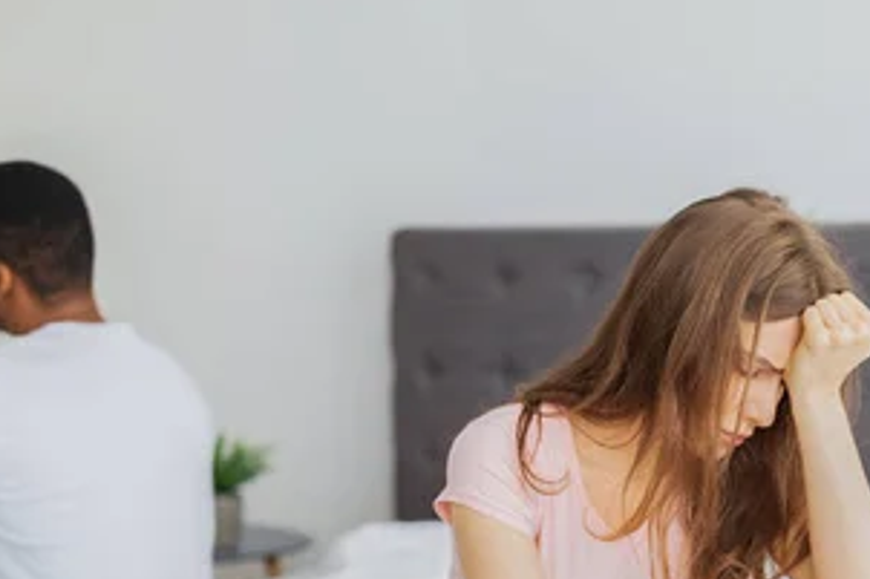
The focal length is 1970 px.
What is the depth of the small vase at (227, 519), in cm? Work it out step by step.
Endpoints: (229, 493), (229, 553)
Actual span ≈ 11.2 cm
Span in the image = 553 − 493 = 60 px
Depth = focal length × actual span ÷ span in the image = 1970 × 11.2 ÷ 60 = 367.7 cm
